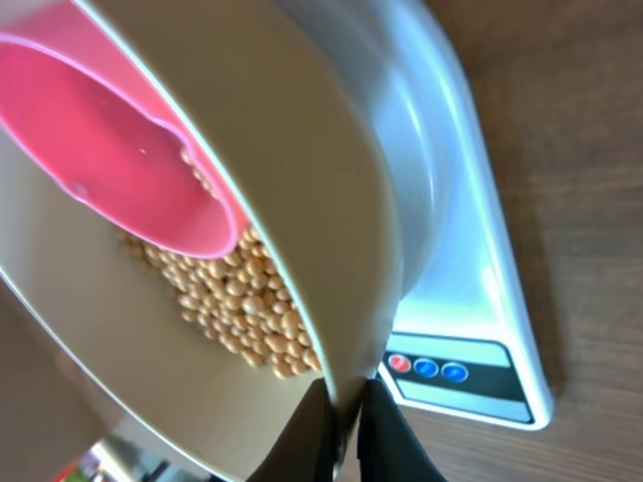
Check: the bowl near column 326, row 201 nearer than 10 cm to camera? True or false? true
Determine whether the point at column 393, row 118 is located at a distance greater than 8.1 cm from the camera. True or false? true
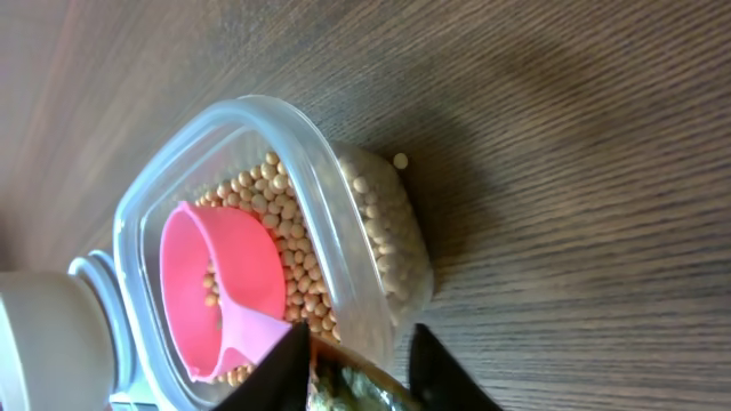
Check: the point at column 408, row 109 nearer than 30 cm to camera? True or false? true
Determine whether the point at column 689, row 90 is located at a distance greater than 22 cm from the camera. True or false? false
